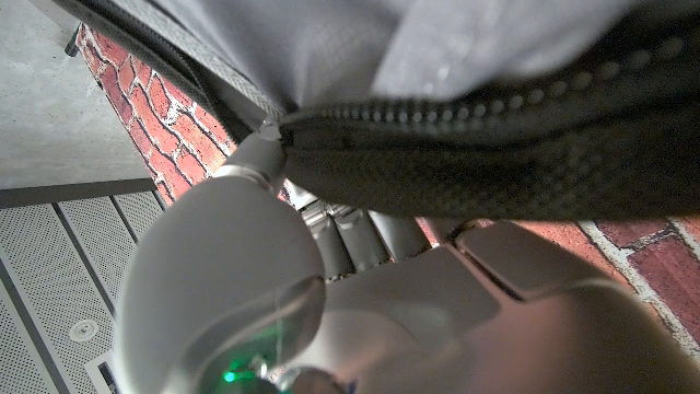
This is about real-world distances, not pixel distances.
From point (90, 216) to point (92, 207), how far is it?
45mm

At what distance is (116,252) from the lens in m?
1.11

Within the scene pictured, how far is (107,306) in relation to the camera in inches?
38.93

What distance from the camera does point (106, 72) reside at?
0.65 metres

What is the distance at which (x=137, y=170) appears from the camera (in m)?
1.29

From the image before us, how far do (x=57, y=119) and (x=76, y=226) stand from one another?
0.43 meters

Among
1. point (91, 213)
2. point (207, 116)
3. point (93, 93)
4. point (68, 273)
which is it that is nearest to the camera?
point (207, 116)

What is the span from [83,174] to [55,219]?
20.6 centimetres

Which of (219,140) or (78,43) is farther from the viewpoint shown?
(78,43)

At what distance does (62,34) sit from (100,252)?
78.7 centimetres

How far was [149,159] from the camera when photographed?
63.4 centimetres

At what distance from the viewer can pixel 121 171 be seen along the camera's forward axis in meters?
1.23

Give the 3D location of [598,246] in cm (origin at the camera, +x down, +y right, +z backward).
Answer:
(5.7, 35.9, -34.3)

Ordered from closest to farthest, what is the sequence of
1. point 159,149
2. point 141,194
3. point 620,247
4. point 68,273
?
1. point 620,247
2. point 159,149
3. point 68,273
4. point 141,194

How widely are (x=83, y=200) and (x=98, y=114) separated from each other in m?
0.44

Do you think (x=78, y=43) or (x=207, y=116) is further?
(x=78, y=43)

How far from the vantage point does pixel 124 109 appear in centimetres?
63.8

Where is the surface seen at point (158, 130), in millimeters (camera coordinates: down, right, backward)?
(-161, -452, -591)

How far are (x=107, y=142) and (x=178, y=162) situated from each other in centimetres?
77.0

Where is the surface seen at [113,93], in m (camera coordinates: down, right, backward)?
(-0.269, -0.619, -0.652)

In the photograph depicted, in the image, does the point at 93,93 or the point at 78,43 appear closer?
the point at 78,43

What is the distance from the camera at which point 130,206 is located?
125.0 centimetres

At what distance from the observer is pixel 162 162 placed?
2.037ft
